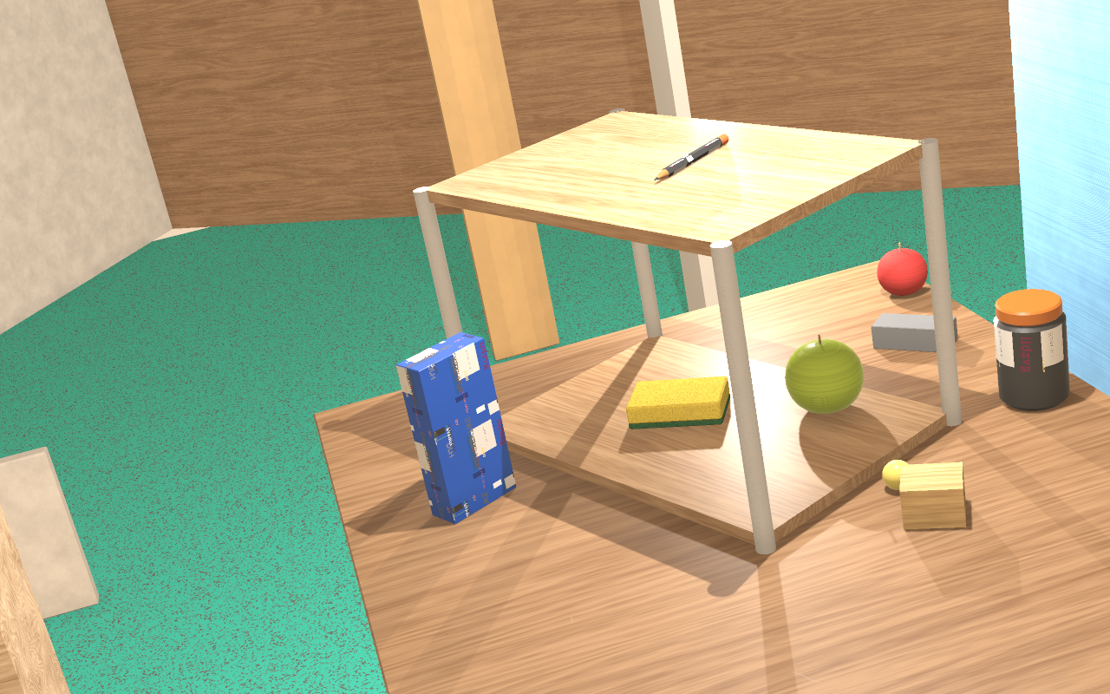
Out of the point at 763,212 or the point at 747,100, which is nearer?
the point at 763,212

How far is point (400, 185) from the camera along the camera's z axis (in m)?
5.551

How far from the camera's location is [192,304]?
5.098 m

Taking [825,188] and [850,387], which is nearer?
[825,188]

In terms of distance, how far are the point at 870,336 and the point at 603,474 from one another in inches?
16.59

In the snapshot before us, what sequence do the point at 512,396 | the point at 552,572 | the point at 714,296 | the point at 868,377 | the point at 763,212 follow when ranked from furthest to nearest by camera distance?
the point at 714,296 → the point at 512,396 → the point at 868,377 → the point at 552,572 → the point at 763,212

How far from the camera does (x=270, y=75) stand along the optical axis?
18.233 ft

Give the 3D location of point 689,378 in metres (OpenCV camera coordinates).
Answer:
(0.150, 0.035, 1.658)

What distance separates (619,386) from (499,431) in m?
0.233

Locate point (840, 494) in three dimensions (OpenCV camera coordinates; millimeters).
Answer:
(276, 143, 1439)

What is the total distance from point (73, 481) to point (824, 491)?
2.936 meters

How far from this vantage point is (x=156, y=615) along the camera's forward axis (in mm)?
3200

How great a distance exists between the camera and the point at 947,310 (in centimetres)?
148.2

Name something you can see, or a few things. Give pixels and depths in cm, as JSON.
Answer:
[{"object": "jar", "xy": [1031, 350], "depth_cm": 149.6}, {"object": "sponge", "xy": [678, 402], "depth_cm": 160.6}]

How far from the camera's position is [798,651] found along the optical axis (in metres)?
1.226

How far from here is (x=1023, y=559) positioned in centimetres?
128.8

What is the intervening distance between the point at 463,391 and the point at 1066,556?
59.4 cm

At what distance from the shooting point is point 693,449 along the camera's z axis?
155.8cm
